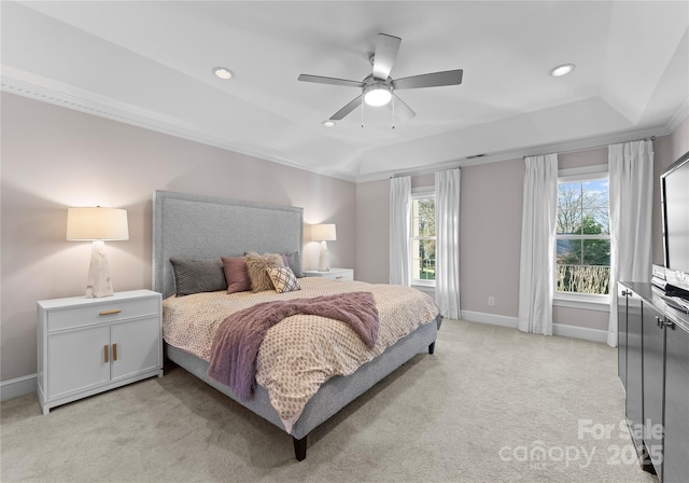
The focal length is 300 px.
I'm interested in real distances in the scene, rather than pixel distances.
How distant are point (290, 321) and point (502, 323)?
3759 millimetres

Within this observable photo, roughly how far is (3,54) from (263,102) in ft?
6.67

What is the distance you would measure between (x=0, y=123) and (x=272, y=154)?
2.66 m

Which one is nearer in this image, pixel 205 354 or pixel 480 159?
pixel 205 354

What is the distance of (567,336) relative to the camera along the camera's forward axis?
13.0 feet

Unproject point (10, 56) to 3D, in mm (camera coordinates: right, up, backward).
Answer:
(-2543, 1405, -2318)

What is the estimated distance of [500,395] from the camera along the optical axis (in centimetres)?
246

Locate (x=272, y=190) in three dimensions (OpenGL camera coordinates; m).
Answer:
(-1.06, 0.76, -4.52)

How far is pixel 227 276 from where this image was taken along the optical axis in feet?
10.8

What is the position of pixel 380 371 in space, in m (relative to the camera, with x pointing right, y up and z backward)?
(0.29, -1.03, -2.42)

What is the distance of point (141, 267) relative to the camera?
10.4 feet

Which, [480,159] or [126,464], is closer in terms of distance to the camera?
[126,464]

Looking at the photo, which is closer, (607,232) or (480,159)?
(607,232)

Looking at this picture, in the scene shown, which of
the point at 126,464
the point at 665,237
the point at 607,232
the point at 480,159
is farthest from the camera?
the point at 480,159

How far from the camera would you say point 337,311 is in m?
2.12

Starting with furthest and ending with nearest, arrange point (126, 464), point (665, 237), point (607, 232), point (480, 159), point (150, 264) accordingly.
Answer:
point (480, 159) → point (607, 232) → point (150, 264) → point (665, 237) → point (126, 464)

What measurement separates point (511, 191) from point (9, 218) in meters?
5.49

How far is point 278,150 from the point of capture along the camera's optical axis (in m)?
4.37

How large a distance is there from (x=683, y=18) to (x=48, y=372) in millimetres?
4796

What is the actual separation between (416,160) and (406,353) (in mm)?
3297

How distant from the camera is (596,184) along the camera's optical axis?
12.9 feet

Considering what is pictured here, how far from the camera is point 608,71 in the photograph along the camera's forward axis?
2.75 metres

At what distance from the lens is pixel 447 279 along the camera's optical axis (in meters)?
4.91
